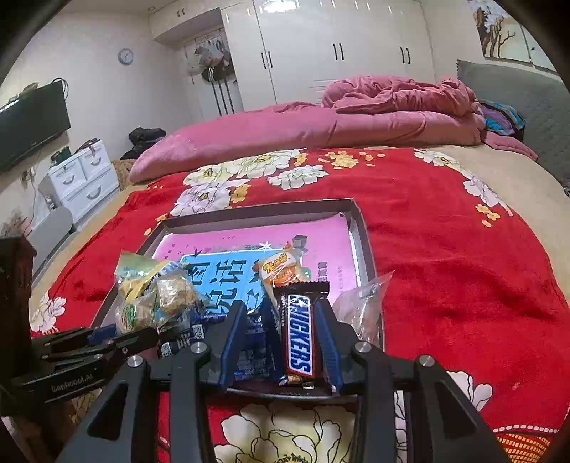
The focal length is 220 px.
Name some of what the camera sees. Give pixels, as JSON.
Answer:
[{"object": "clear bag", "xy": [363, 306]}]

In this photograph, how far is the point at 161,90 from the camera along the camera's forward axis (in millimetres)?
1936

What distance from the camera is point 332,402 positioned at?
11.7 cm

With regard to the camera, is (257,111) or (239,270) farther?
(257,111)

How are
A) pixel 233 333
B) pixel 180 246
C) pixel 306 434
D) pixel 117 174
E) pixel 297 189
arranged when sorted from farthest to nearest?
pixel 117 174 > pixel 297 189 > pixel 180 246 > pixel 306 434 > pixel 233 333

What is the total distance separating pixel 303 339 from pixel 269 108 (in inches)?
34.67

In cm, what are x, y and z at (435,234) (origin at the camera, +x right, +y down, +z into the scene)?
(18.1, -1.8, 21.4)

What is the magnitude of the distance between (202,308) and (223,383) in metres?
0.146

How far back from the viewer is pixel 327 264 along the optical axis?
229mm

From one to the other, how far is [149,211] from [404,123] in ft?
2.439

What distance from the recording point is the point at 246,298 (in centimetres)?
21.4

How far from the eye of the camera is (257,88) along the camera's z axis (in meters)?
2.014

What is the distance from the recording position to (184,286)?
204mm

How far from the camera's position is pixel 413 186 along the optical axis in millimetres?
293

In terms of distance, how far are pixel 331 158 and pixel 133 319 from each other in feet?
1.431

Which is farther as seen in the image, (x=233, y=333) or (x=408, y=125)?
(x=408, y=125)

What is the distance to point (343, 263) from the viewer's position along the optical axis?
224 millimetres

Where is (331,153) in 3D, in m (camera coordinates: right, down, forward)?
(0.109, -0.216, 0.451)
